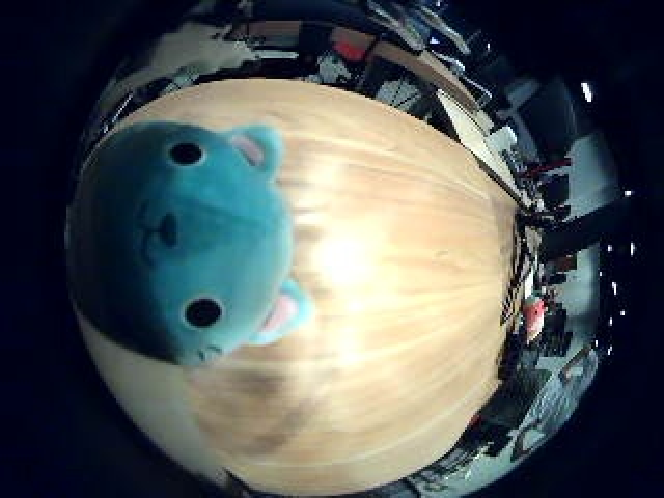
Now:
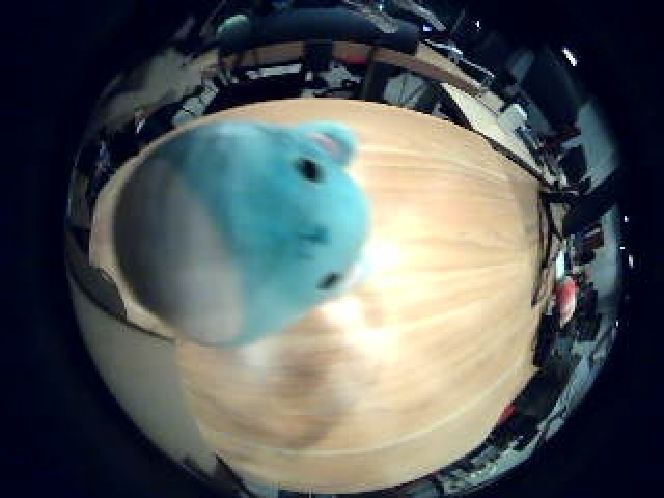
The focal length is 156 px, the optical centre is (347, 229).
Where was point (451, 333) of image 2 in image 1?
[415, 353]
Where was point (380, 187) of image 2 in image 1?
[355, 191]
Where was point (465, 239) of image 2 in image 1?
[440, 257]
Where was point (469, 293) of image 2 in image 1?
[438, 313]
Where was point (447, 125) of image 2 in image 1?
[437, 135]
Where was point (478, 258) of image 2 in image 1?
[450, 277]
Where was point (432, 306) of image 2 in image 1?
[397, 326]
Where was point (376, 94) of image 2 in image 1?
[370, 92]
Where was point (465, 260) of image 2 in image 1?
[437, 279]
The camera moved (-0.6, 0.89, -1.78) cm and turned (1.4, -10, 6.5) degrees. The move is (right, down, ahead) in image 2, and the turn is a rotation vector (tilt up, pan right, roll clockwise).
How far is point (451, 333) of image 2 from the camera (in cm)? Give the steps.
Match in image 1: (415, 353)
Lens distortion: too large to triangulate
Depth by eye ≈ 11.5 cm
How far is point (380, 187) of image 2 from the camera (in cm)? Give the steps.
Match in image 1: (355, 191)
Lens distortion: small
Corrected for the turn = (355, 191) rotated by (-1.4, 10, -6.5) degrees = (378, 192)
Shift in y = 192 - 187 = 5 px, too small to triangulate
Depth by eye ≈ 14.1 cm
